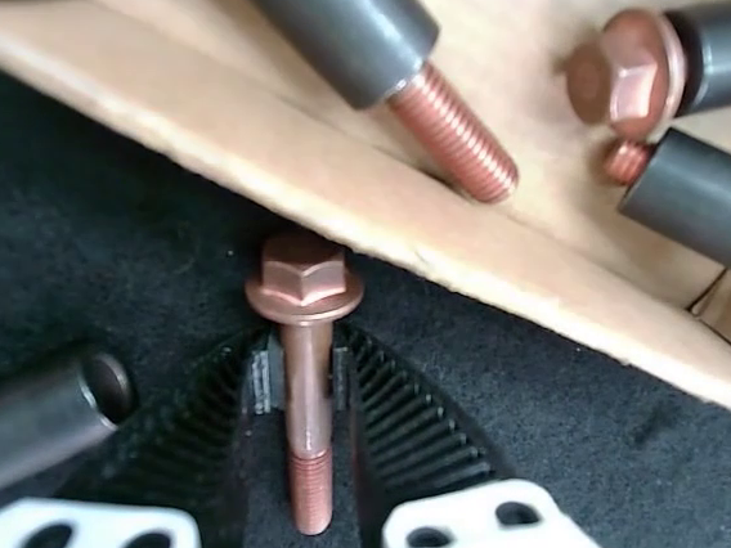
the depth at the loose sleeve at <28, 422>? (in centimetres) 11.6 cm
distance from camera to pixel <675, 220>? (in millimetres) 115 mm
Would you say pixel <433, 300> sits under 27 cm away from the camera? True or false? True
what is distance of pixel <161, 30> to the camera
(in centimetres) 10.3 cm
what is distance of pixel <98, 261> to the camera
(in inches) 4.5 in
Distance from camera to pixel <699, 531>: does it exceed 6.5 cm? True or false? True
